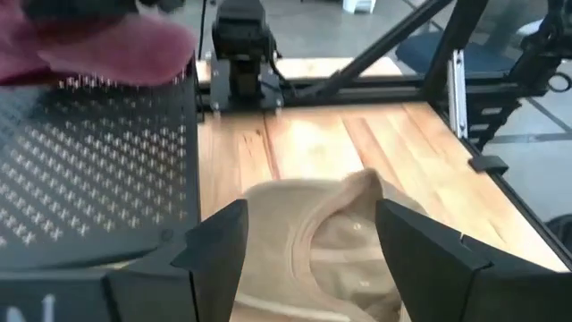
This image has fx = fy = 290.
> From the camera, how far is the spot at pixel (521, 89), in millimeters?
611 millimeters.
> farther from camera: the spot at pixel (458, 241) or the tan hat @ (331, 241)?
The tan hat @ (331, 241).
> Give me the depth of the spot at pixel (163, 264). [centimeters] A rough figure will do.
6 centimeters.
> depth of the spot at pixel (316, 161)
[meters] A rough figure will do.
0.45 meters.
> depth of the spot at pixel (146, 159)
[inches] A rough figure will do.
10 inches.
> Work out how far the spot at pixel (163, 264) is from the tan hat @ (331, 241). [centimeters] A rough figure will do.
30 centimeters.
